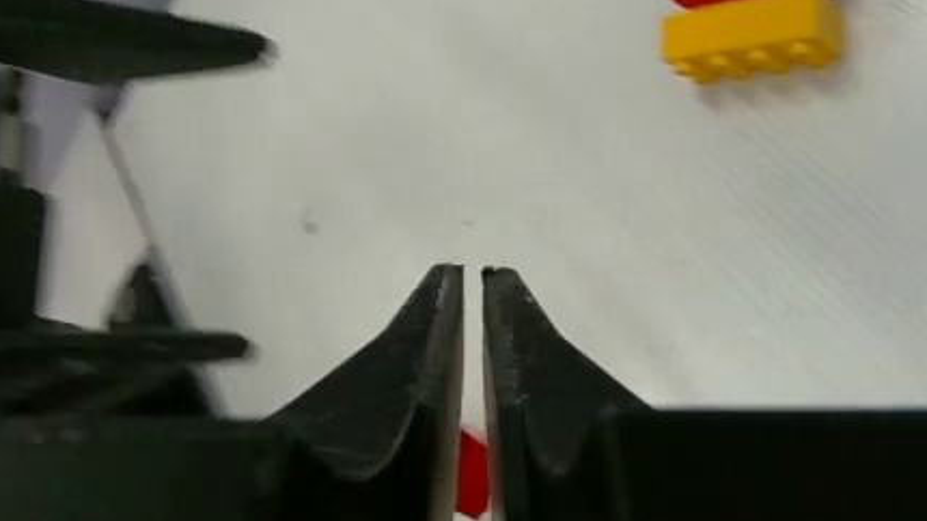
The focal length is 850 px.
1. Relative to the yellow brick @ column 783, row 29, is a rightward gripper move in the camera view a move toward or away from it?
[A] away from [B] toward
B
2. With x growing to the right, is centre_x minus the yellow brick @ column 783, row 29's x greater than zero?
[A] no [B] yes
A
